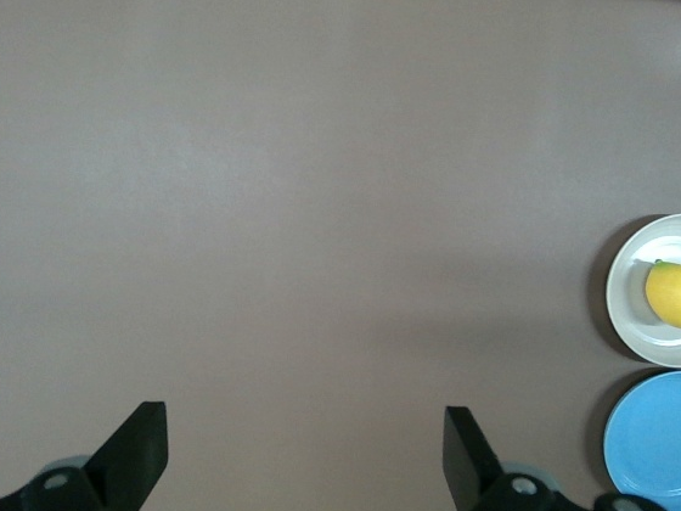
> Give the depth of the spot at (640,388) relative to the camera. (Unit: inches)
Approximately 24.5 in
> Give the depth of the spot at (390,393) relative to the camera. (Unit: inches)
Approximately 24.7 in
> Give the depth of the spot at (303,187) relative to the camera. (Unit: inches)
Approximately 23.8 in
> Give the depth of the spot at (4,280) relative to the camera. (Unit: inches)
Approximately 23.8 in
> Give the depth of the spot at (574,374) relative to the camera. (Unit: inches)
Approximately 24.8 in
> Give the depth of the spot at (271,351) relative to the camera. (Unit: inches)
Approximately 24.4 in
